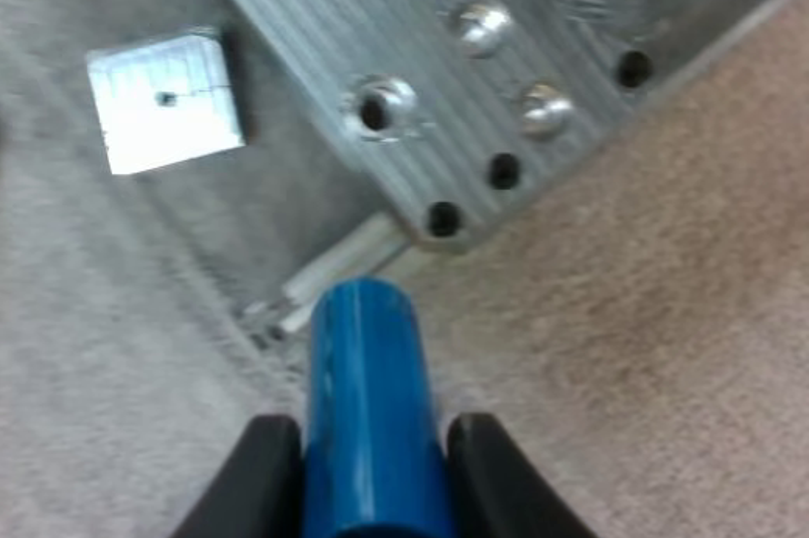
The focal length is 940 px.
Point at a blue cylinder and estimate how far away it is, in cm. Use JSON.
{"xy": [375, 468], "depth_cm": 9.6}
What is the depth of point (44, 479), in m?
0.33
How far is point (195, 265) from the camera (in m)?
0.33
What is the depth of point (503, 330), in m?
0.33
